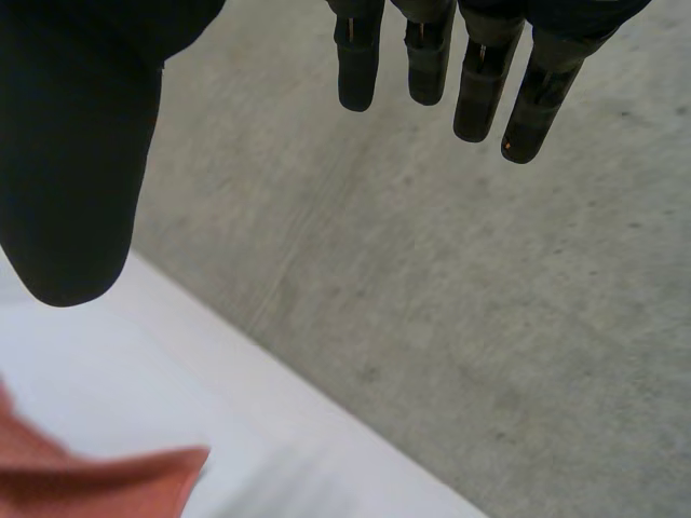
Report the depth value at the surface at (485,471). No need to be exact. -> Roughly 61 cm
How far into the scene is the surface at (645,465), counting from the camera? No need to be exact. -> Roughly 55 cm
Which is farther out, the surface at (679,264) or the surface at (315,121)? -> The surface at (315,121)
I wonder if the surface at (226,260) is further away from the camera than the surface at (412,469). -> Yep
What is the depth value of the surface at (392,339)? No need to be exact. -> Roughly 65 cm
